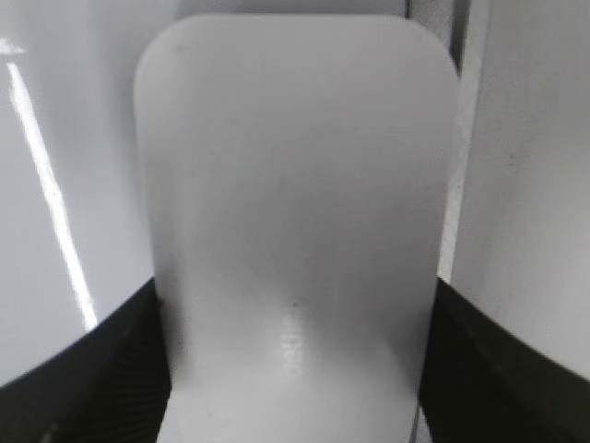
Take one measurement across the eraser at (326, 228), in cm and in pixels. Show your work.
Real span ≈ 6.1 cm
Edge pixels: (151, 228), (441, 228)
Apparent span = 441 - 151 = 290 px
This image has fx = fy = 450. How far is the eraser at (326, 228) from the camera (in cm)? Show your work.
Distance from the camera = focal length × real span / apparent span = 450 × 6.1 / 290 = 9.5 cm
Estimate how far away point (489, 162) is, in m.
0.124
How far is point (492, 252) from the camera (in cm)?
13.6
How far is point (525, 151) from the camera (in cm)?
12.2
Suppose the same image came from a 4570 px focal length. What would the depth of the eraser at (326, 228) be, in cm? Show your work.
Distance from the camera = focal length × real span / apparent span = 4570 × 6.1 / 290 = 96.1 cm
